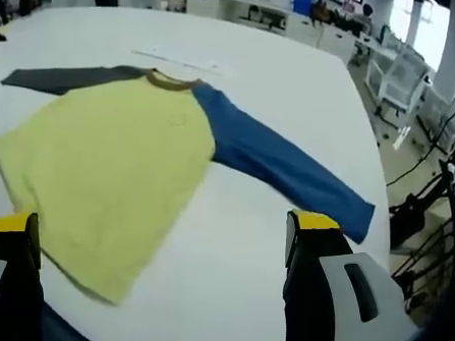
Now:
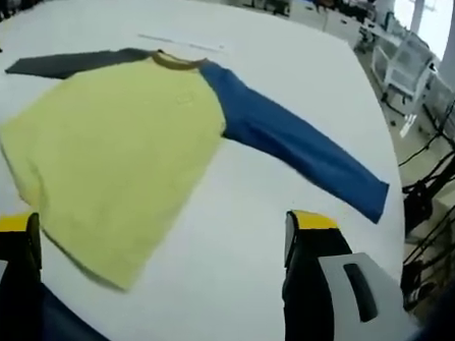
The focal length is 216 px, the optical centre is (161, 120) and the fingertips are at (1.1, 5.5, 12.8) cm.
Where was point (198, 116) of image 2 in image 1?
[190, 139]
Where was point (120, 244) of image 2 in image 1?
[112, 261]
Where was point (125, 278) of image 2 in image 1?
[116, 293]
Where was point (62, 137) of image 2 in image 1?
[57, 156]
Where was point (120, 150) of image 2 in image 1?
[113, 171]
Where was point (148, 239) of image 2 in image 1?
[138, 257]
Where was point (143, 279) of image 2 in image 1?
[133, 295]
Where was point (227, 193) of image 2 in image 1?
[214, 216]
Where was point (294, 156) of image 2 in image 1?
[281, 180]
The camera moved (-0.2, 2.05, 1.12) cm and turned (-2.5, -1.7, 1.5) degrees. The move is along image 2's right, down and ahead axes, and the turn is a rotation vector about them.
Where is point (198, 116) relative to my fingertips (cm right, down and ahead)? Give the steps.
Same point in image 1: (190, 139)
Lens distortion: small
Corrected for the turn = (190, 139) rotated by (2.5, 1.7, -1.5) degrees = (197, 129)
Parallax in y = 129 - 116 = 13 px
Pixels from centre = 129 - 120 = 9 px
Depth = (focal length * move down - pixels from centre * move ahead) / parallax = (216 * 2.05 - 9 * 1.12) / 13 = (442.8 - 10.08) / 13 = 432.72 / 13 = 33.3 cm
Right of the camera = (x - centre x) * depth / focal length = (198 - 161) * 33.3 / 216 = 5.7 cm
Down from the camera = (y - centre y) * depth / focal length = (116 - 120) * 33.3 / 216 = -0.6 cm
From the fingertips = (right, down, depth) - fingertips = (5.7, -0.6, 33.3) - (1.1, 5.5, 12.8) = (4.6, -6.1, 20.5) cm
Is that point where the fingertips would close? no
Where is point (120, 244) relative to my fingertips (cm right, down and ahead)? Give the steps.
Same point in image 1: (112, 261)
Lens distortion: too large to triangulate
Estimated depth ≈ 18.7 cm
Right of the camera ≈ -4.1 cm
Down from the camera ≈ 12.4 cm
From the fingertips = (right, down, depth) - fingertips = (-4.1, 12.4, 18.7) - (1.1, 5.5, 12.8) = (-5.2, 6.9, 5.9) cm
Is that point where the fingertips would close? no
